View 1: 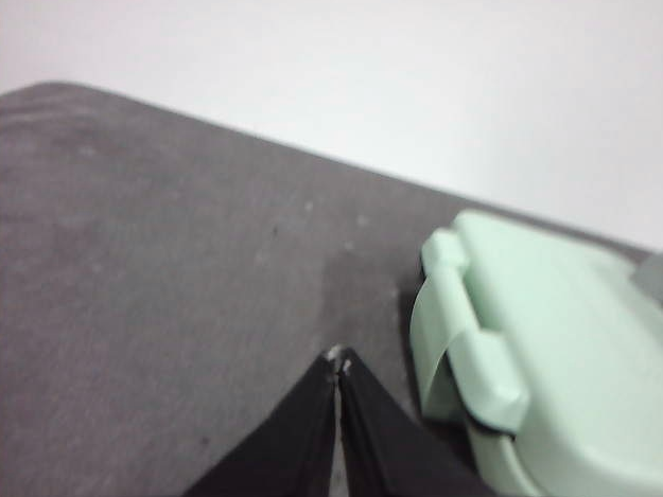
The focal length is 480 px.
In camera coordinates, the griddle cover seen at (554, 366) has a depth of 244 millimeters.
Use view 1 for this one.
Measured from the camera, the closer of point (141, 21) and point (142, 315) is point (142, 315).
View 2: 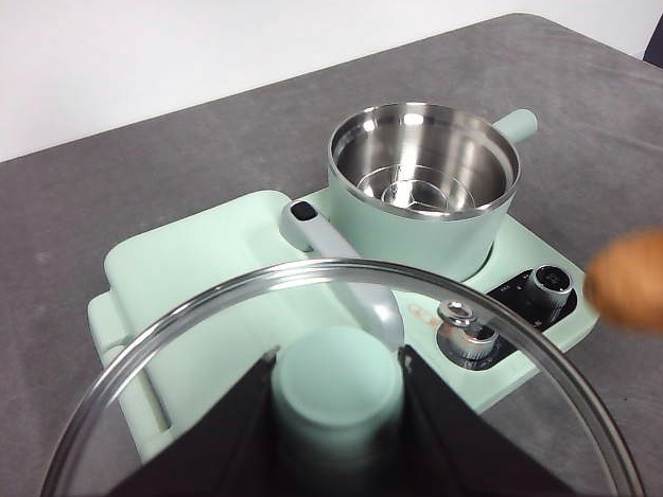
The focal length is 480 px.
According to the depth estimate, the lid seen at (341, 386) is 102 millimeters from the camera.
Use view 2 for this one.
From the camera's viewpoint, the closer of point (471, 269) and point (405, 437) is point (405, 437).
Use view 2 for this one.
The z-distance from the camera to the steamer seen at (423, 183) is 458 millimeters.
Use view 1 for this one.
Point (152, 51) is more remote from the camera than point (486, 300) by 354 millimeters.
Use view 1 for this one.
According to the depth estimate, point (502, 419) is 232 millimeters from the camera.
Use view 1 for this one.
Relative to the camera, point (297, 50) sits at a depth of 651 millimeters.
